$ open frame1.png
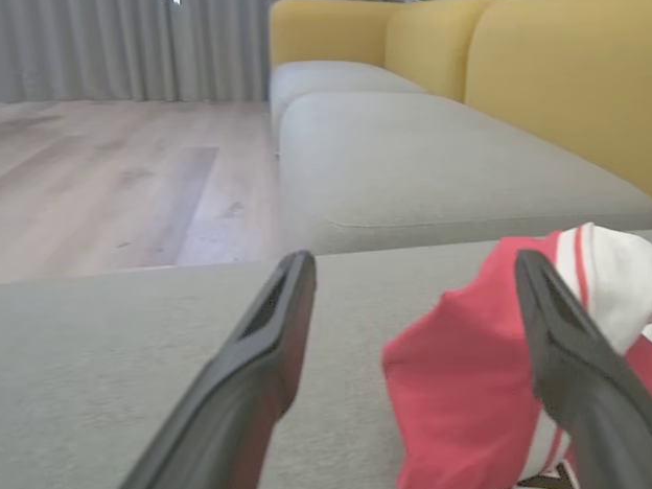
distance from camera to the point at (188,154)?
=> 232.8 centimetres
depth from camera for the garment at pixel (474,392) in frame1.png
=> 20.2 centimetres
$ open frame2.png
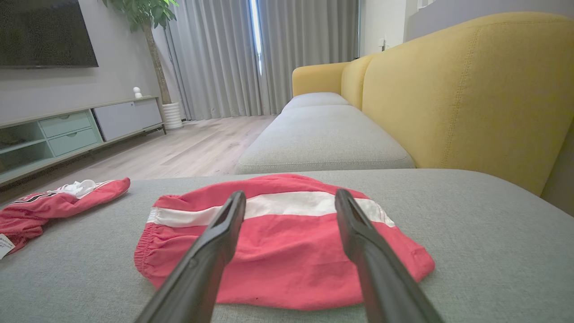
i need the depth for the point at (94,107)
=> 197.3 centimetres
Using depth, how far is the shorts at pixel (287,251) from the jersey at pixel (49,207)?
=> 41.4 centimetres
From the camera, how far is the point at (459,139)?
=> 54.1 centimetres
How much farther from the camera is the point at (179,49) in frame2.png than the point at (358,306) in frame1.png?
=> 314.9 centimetres
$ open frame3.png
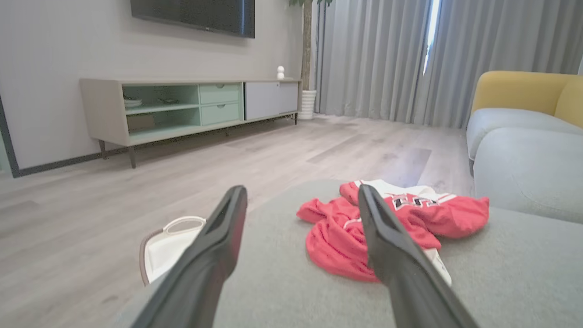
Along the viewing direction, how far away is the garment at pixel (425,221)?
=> 33.2 centimetres
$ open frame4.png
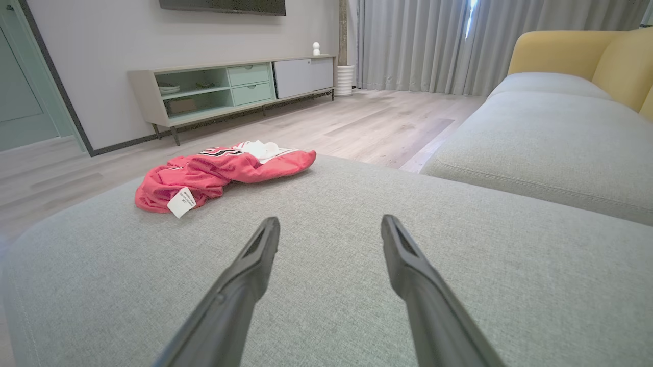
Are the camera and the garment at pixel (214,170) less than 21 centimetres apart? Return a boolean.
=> False
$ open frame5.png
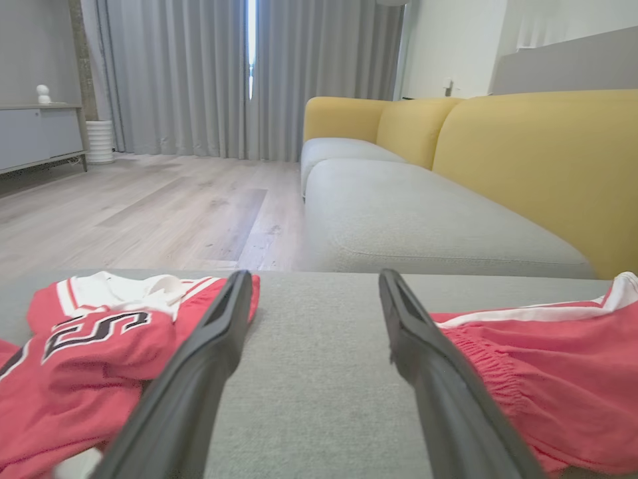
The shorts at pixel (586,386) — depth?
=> 20.2 centimetres
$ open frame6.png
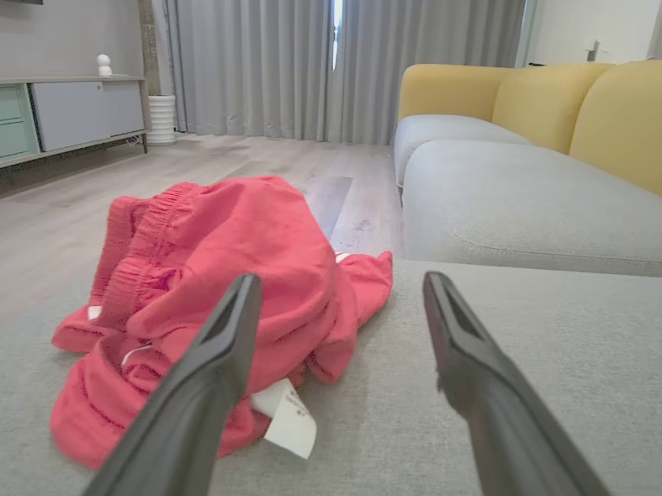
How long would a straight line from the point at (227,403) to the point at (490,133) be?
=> 201.1 centimetres
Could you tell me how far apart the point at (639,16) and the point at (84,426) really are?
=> 230.8 centimetres
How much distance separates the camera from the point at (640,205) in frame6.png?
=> 78.1 centimetres
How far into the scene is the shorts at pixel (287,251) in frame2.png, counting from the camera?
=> 21.7 centimetres
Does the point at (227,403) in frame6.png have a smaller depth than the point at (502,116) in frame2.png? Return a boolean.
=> True
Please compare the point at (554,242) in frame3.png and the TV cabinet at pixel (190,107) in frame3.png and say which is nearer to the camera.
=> The point at (554,242) in frame3.png
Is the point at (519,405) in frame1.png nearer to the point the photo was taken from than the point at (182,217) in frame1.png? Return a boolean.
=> True
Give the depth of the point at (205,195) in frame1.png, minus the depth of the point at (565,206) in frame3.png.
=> 126.4 centimetres
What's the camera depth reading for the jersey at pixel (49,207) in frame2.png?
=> 34.7 centimetres
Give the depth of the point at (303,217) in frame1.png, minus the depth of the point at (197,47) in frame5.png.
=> -252.9 centimetres
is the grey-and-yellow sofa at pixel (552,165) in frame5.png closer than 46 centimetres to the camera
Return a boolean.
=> False
